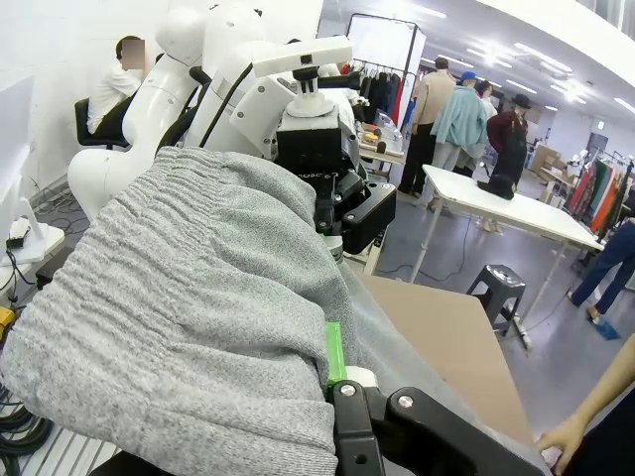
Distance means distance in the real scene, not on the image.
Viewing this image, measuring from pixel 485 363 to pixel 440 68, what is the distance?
389.4cm

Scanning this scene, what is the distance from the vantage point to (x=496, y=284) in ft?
6.763

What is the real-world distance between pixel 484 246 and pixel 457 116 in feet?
4.577

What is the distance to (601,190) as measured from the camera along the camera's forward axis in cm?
364.4

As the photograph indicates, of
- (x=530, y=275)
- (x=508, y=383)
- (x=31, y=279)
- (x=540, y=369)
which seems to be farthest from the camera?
(x=530, y=275)

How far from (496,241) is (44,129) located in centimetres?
456.7

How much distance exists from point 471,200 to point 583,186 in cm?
367.8

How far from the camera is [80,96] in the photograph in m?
2.456

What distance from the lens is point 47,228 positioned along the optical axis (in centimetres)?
84.2

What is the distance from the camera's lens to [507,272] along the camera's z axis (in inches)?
84.30

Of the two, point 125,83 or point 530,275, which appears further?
point 530,275

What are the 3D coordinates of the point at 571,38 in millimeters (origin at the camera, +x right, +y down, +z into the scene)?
(2636, -2184, 2602)

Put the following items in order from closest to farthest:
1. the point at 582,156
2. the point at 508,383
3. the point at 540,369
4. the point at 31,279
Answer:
the point at 508,383
the point at 31,279
the point at 540,369
the point at 582,156

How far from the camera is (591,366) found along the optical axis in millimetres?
2017

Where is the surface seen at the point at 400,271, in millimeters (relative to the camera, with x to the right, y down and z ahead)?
(635, 180, 2721)

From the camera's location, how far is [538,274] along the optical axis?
3216mm

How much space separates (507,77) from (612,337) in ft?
15.441

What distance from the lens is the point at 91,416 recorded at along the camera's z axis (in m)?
0.071

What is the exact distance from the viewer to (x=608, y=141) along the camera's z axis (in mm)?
4704

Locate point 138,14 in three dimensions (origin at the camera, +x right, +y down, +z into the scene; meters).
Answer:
(-1.773, -2.308, 2.707)

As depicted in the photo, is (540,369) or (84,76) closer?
(540,369)

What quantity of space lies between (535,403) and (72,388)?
2265mm

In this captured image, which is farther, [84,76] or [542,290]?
[84,76]
